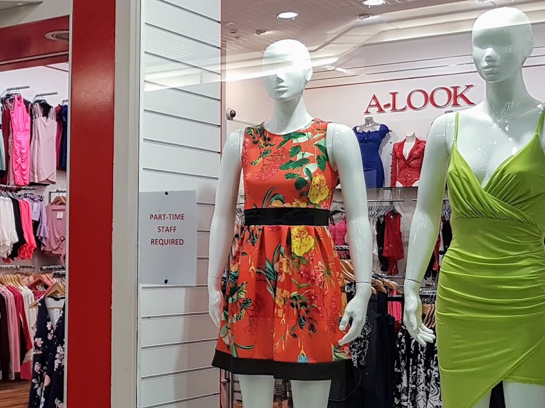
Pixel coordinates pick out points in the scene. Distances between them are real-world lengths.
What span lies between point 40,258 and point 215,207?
5103mm

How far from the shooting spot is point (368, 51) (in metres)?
2.53

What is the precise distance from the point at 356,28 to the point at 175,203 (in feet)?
3.18

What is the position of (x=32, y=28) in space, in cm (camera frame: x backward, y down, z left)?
(-330, -76, 104)

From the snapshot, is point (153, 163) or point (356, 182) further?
point (153, 163)

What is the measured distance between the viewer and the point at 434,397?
237 centimetres

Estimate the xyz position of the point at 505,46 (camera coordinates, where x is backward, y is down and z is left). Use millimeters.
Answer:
(-2169, -443, -654)

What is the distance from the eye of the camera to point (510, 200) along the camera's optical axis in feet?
7.02

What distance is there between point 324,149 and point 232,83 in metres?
0.51

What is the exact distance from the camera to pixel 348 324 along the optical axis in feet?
8.04

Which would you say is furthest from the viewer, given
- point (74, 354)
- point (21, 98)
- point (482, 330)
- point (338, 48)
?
point (21, 98)

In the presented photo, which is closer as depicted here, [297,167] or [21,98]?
[297,167]

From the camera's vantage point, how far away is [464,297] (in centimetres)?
219

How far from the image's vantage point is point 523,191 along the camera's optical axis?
6.98ft

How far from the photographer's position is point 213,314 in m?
2.68

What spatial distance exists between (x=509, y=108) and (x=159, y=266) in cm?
147

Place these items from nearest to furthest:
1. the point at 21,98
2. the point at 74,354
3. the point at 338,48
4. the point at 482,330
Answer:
the point at 482,330 → the point at 338,48 → the point at 74,354 → the point at 21,98

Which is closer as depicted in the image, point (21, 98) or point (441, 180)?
point (441, 180)

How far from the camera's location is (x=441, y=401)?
232 centimetres

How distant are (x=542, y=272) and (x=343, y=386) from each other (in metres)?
0.76

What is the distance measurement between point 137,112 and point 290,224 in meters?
0.84

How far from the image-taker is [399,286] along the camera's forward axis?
239 cm

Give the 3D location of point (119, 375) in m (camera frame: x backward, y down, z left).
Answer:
(-2.94, 0.66, 0.59)
